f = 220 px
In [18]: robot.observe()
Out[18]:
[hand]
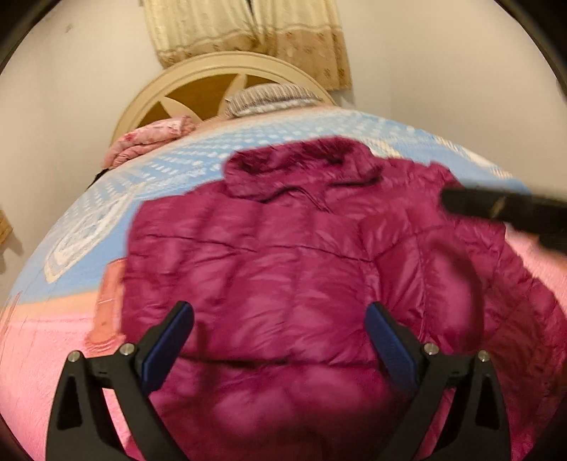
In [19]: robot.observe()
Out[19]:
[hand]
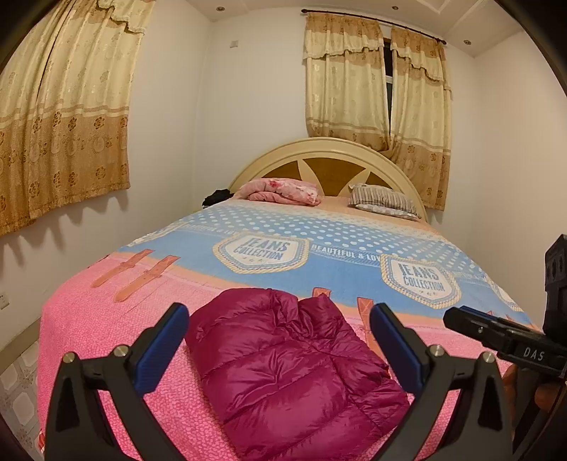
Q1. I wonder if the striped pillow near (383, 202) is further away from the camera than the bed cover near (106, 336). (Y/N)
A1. Y

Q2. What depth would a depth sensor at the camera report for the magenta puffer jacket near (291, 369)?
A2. approximately 24.1 cm

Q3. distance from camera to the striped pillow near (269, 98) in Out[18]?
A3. approximately 116.5 cm

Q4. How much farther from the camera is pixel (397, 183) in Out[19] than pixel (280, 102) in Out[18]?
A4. 54.2 cm

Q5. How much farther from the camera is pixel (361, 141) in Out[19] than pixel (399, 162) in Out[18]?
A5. 139.4 cm

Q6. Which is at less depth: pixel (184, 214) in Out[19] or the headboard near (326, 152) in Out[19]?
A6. the headboard near (326, 152) in Out[19]

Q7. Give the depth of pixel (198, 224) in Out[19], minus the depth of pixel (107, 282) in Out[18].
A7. 66.0 cm

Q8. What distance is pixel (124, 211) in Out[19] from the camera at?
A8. approximately 125.8 cm

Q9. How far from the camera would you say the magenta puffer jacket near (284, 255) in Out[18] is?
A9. approximately 16.6 cm

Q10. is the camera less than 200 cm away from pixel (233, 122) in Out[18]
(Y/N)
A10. Y

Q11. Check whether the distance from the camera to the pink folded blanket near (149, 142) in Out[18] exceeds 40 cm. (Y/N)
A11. Y

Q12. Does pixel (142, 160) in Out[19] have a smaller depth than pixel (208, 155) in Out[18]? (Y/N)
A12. N

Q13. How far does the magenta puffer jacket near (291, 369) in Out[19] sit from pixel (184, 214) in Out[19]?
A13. approximately 211.0 cm

